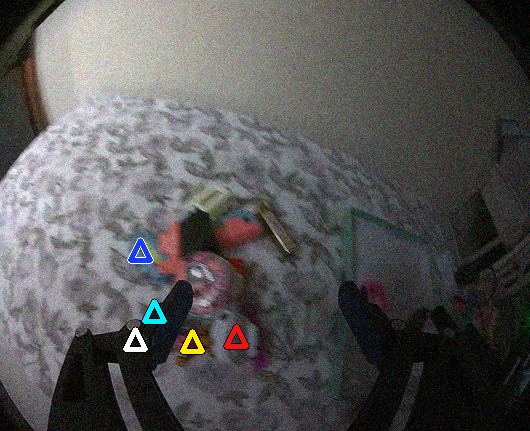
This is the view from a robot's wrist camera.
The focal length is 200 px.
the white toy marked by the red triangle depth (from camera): 18.9 cm
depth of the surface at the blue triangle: 21.5 cm
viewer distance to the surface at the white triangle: 5.9 cm
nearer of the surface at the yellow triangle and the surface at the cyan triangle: the surface at the cyan triangle
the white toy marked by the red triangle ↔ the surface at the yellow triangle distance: 4.7 cm
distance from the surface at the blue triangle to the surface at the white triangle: 18.6 cm
